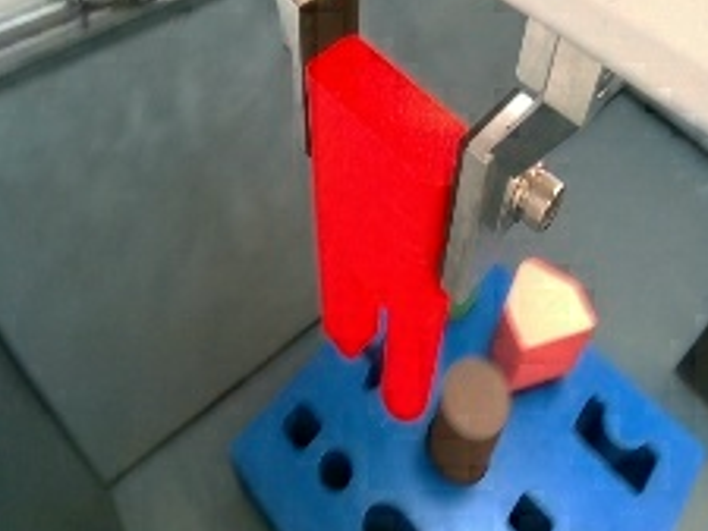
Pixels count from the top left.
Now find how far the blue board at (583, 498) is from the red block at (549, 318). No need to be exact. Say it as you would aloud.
Nine centimetres.
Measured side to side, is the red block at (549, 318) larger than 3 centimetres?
Yes.
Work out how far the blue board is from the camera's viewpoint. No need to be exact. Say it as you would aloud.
Thirty-one centimetres.
